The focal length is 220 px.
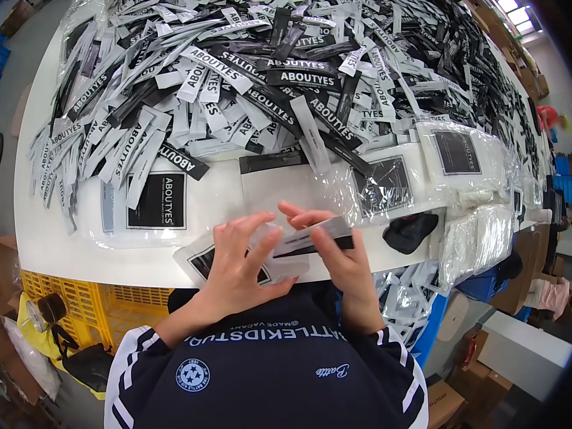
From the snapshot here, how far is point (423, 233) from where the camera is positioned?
38.8 cm

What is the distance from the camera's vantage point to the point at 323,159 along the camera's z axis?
323 mm

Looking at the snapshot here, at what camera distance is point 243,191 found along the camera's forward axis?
33.3 centimetres

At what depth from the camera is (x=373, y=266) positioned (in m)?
0.41

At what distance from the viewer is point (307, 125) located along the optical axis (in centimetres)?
29.4

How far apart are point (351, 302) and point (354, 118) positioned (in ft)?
0.91

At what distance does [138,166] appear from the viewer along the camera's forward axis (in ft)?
0.85

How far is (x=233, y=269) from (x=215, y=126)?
0.18 meters

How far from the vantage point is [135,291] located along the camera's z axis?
0.93 m

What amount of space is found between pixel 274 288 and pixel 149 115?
291 millimetres

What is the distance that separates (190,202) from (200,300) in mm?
141

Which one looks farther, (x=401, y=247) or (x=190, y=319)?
(x=401, y=247)

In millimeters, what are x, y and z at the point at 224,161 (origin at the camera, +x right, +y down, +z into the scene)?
(-92, -81, 315)

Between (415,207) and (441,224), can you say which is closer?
(415,207)

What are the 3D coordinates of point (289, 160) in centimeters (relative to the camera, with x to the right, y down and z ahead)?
(0.6, -8.1, 32.3)

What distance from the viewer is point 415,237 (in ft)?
1.22

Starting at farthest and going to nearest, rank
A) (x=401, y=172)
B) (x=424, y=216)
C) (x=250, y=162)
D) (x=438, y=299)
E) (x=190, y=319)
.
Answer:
(x=438, y=299) > (x=424, y=216) > (x=401, y=172) > (x=250, y=162) > (x=190, y=319)

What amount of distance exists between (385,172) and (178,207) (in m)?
0.33

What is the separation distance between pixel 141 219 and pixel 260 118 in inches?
8.96

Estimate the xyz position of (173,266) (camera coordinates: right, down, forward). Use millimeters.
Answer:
(-178, 84, 311)

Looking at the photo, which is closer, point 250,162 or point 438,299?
point 250,162

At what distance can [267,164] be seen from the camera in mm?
310

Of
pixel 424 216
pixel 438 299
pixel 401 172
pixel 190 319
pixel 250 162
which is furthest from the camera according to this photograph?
pixel 438 299
